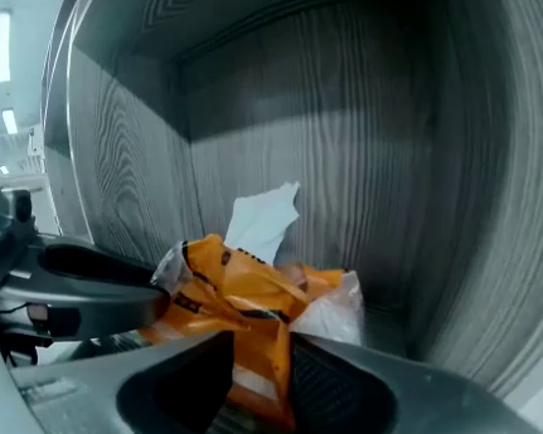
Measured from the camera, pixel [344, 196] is 149 millimetres away.
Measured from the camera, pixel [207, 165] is 211 millimetres away.
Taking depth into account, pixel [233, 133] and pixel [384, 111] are 135 millimetres apart.
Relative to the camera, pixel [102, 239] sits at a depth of 137 millimetres.
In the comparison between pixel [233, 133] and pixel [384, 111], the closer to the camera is pixel [384, 111].
